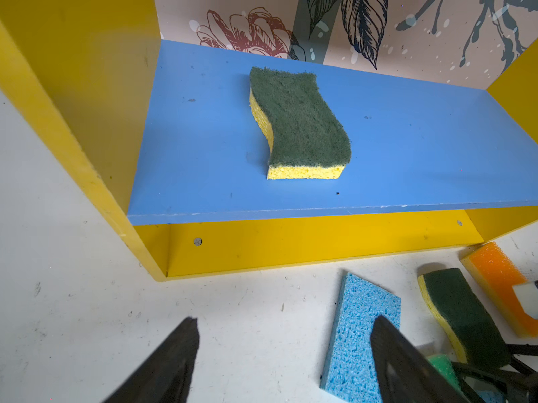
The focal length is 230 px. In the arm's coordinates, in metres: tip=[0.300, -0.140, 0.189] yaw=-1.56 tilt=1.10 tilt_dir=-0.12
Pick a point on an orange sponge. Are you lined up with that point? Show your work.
Orange sponge: at (487, 263)
Where the gripper would land if lowered straight down: (241, 352)
Error right in the image ≈ 0.366 m
Error up in the image ≈ 0.106 m
Image right, in the arm's axes = (cos(yaw), sin(yaw)) = (cos(-1.56), sin(-1.56)) = (0.011, -1.000)
Image up, in the arm's axes = (-sin(yaw), cos(yaw)) = (1.000, 0.011)
Move = error right × image right + error up × image up = 0.366 × (0.011, -1.000) + 0.106 × (1.000, 0.011) = (0.110, -0.365) m
Target = tip + move = (0.300, -0.140) + (0.110, -0.365) = (0.410, -0.505) m
Length of the move = √(0.110² + (-0.365)²) = 0.381 m
Lined up (within 0.02 m)? 0.381 ≥ 0.02, so no
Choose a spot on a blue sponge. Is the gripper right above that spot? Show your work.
Blue sponge: at (348, 379)
Where the gripper would land if lowered straight down: (241, 352)
Error right in the image ≈ 0.110 m
Error up in the image ≈ -0.023 m
Image right, in the arm's axes = (cos(yaw), sin(yaw)) = (cos(-1.56), sin(-1.56)) = (0.011, -1.000)
Image up, in the arm's axes = (-sin(yaw), cos(yaw)) = (1.000, 0.011)
Move = error right × image right + error up × image up = 0.110 × (0.011, -1.000) + (-0.023) × (1.000, 0.011) = (-0.022, -0.110) m
Target = tip + move = (0.300, -0.140) + (-0.022, -0.110) = (0.278, -0.250) m
Length of the move = √((-0.022)² + (-0.110)²) = 0.112 m
Lined up (within 0.02 m)? 0.112 ≥ 0.02, so no
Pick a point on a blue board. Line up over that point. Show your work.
Blue board: at (442, 151)
Where the gripper would land if lowered straight down: (241, 352)
Error right in the image ≈ 0.195 m
Error up in the image ≈ 0.170 m
Image right, in the arm's axes = (cos(yaw), sin(yaw)) = (cos(-1.56), sin(-1.56)) = (0.011, -1.000)
Image up, in the arm's axes = (-sin(yaw), cos(yaw)) = (1.000, 0.011)
Move = error right × image right + error up × image up = 0.195 × (0.011, -1.000) + 0.170 × (1.000, 0.011) = (0.172, -0.193) m
Target = tip + move = (0.300, -0.140) + (0.172, -0.193) = (0.472, -0.333) m
Length of the move = √(0.172² + (-0.193)²) = 0.259 m
Lined up already (within 0.02 m)? 0.259 ≥ 0.02, so no
